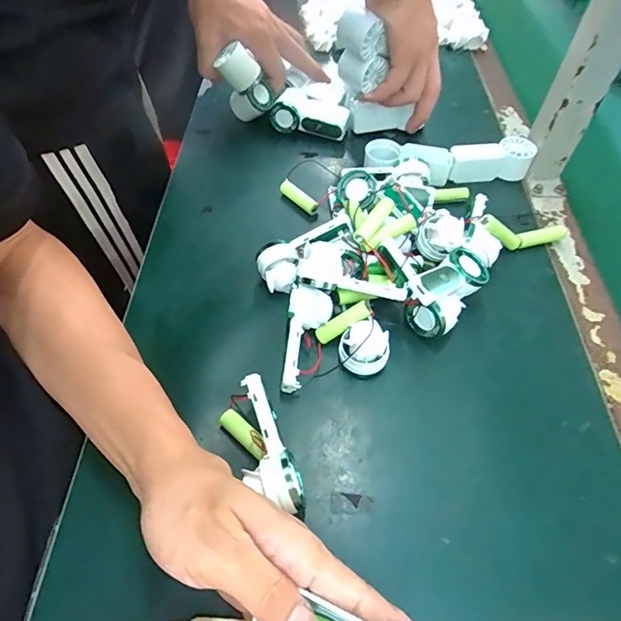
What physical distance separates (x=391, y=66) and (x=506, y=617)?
0.534 meters

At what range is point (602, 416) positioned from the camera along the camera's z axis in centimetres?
35.3

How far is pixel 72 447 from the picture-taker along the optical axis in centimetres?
32.7

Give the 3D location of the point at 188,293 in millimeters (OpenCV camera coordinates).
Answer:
(-114, -16, 419)

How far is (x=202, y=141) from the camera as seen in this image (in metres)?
0.601

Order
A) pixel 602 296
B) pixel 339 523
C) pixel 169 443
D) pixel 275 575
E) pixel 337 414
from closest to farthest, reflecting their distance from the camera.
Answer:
1. pixel 275 575
2. pixel 169 443
3. pixel 339 523
4. pixel 337 414
5. pixel 602 296

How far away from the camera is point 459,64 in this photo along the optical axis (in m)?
0.761

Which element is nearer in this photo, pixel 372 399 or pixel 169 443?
pixel 169 443

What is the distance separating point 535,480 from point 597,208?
52.8 centimetres

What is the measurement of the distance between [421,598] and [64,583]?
0.225 meters

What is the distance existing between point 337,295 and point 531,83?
0.772 metres

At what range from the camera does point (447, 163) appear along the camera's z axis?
0.509 meters

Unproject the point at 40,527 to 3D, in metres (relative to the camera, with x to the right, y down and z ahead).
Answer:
(-0.179, 0.144, 0.298)

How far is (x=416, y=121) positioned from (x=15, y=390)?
0.530 metres

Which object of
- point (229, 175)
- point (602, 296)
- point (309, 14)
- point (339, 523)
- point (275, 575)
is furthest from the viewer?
point (309, 14)

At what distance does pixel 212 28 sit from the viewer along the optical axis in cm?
52.0

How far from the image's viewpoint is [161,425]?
274 millimetres

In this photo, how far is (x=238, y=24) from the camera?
0.529 m

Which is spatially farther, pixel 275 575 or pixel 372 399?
pixel 372 399

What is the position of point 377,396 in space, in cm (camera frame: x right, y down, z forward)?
(5.5, 7.1, 36.9)

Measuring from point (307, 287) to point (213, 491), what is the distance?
190 millimetres

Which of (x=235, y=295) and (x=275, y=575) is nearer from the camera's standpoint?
(x=275, y=575)

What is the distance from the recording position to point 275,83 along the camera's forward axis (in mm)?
571
